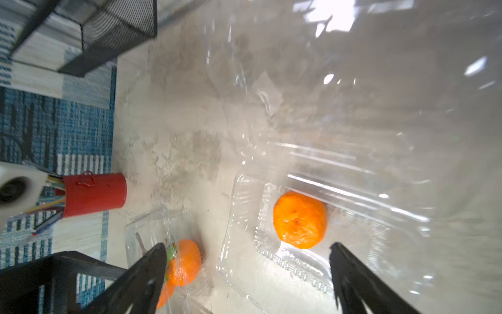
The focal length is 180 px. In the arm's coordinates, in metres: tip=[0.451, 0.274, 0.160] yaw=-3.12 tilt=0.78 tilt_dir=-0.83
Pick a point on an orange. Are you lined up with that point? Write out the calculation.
Orange: pixel (300, 218)
Where the gripper would land if lowered vertically: (303, 217)
Offset right in the picture ≈ -0.003 m
Offset up in the picture ≈ -0.001 m
Picture right, in the arm's axes = (cos(yaw), sin(yaw)) = (cos(-3.12), sin(-3.12)) = (-1.000, -0.022)
Picture up, in the arm's axes = (-sin(yaw), cos(yaw)) = (0.022, -1.000)
Move = offset right * picture right + offset up * picture up = -0.003 * (-1.000, -0.022) + (-0.001) * (0.022, -1.000) = (0.003, 0.001) m
Target = tip + move = (0.451, 0.274) + (0.003, 0.001) = (0.454, 0.275) m
Length of the move = sqrt(0.003^2 + 0.001^2) = 0.003 m
Lined up (within 0.02 m)? 0.003 < 0.02, so yes
